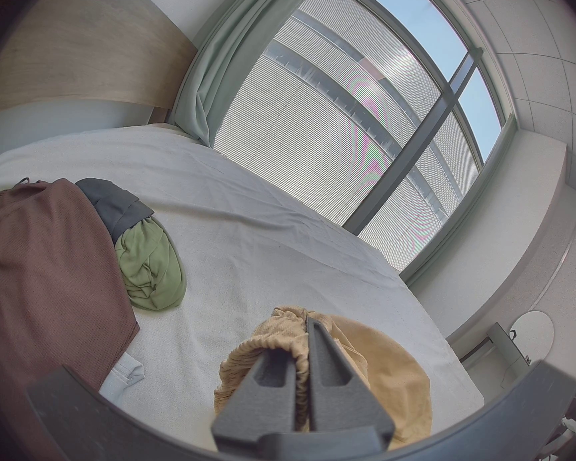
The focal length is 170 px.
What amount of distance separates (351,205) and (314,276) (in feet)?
3.638

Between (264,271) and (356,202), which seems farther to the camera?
(356,202)

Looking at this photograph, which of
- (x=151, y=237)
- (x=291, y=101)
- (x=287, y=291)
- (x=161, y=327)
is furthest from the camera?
(x=291, y=101)

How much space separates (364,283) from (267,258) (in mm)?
454

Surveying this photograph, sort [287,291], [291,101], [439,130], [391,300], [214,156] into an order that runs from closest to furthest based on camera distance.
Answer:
1. [287,291]
2. [391,300]
3. [214,156]
4. [291,101]
5. [439,130]

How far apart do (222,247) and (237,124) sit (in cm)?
94.0

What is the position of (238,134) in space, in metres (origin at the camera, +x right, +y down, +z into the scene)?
(-0.318, -0.604, 0.994)

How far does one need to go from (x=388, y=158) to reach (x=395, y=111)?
0.396 meters

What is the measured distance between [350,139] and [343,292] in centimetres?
110.2

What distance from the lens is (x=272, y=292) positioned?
337mm

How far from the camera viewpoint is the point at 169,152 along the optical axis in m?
0.548

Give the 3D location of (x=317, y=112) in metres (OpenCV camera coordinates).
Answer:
(0.186, -0.780, 0.997)

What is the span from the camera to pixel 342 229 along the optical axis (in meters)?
1.269

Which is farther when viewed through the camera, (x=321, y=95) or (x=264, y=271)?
(x=321, y=95)

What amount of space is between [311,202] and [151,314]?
1.264m

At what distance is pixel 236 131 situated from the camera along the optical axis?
3.219 ft

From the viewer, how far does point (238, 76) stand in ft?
2.428

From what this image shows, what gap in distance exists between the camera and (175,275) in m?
0.212

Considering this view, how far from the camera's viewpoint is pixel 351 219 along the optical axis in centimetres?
145.9

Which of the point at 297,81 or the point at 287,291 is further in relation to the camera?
the point at 297,81

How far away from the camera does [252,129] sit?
3.254ft

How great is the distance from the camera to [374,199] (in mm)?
1326

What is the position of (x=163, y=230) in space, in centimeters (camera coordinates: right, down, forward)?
(-21.6, -0.1, 26.2)
